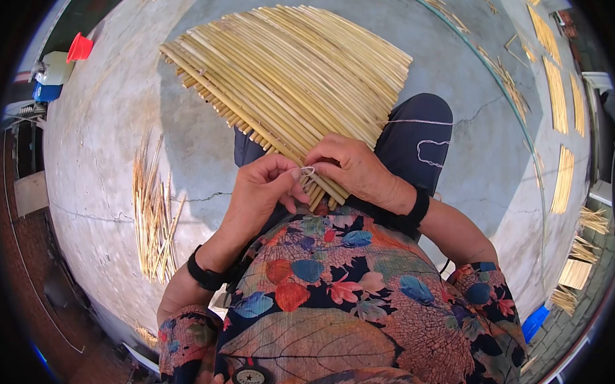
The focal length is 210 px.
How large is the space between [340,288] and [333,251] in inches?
2.25

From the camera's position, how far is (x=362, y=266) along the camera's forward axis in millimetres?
216

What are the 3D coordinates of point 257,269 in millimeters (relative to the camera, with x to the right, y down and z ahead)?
(-57, 89, 220)

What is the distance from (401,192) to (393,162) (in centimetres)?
9.2

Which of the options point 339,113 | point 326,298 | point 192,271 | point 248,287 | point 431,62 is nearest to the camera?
point 326,298

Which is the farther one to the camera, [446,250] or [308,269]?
[446,250]

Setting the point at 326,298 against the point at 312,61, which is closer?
the point at 326,298

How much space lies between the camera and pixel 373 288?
0.614ft

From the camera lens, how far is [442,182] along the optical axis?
714 millimetres

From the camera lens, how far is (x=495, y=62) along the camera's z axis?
1.700ft

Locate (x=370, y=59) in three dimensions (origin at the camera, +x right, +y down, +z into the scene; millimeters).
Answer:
(168, -359, 458)

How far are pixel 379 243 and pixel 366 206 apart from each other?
0.316 ft

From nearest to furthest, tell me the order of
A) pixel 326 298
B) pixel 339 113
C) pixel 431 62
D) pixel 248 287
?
pixel 326 298 < pixel 248 287 < pixel 339 113 < pixel 431 62

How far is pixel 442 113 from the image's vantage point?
28.5cm

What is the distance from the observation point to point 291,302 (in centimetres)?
17.6

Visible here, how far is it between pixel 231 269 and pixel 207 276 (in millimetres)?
42

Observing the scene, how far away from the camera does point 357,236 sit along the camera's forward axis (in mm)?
268

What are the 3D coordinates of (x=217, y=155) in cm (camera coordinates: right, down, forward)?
(-36.8, -14.9, 78.6)

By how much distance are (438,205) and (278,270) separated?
0.227 metres

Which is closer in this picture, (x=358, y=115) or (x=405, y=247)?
(x=405, y=247)

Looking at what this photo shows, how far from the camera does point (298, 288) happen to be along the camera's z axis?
0.190 meters

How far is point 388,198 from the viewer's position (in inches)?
9.87

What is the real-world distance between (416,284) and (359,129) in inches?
11.22
